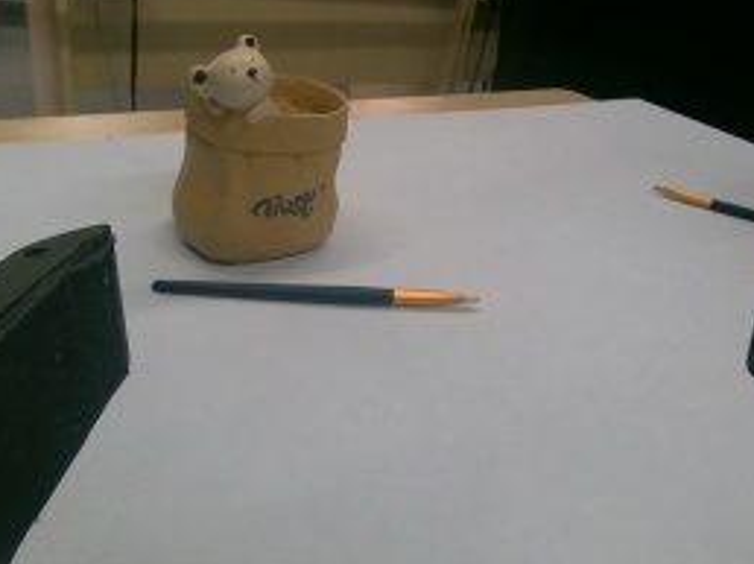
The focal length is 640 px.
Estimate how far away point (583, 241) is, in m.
0.40
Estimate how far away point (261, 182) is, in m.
0.29
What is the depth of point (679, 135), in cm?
62.3
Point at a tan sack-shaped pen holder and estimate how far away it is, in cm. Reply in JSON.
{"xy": [255, 176], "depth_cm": 29.0}
